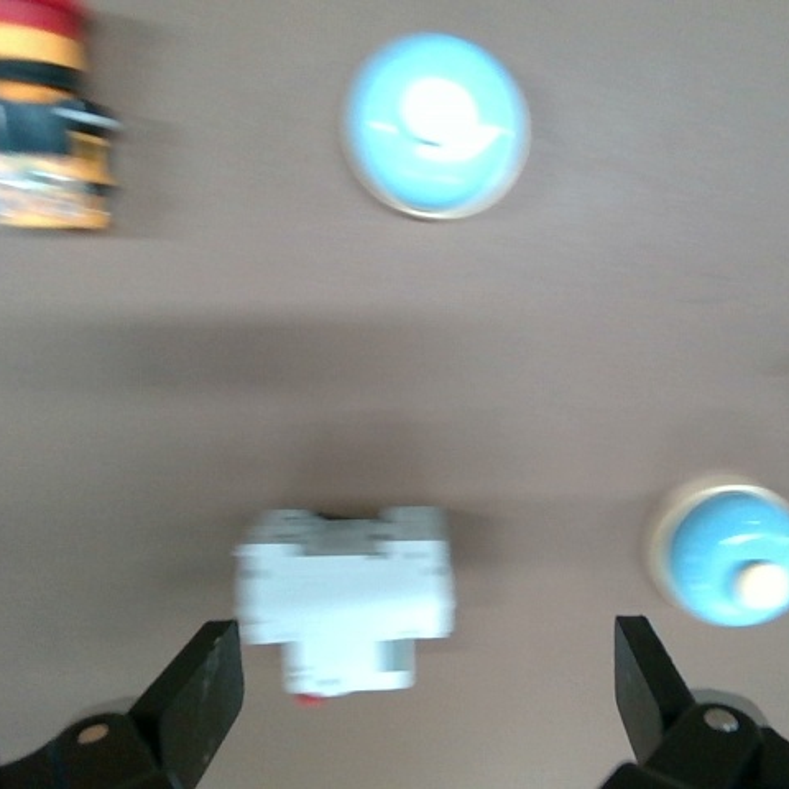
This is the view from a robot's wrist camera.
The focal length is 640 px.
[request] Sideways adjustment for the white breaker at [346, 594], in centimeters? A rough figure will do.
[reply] Left by 4 centimeters
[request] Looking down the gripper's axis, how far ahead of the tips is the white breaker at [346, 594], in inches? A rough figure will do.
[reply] 3 inches
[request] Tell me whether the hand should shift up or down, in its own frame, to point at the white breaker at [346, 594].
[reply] Down
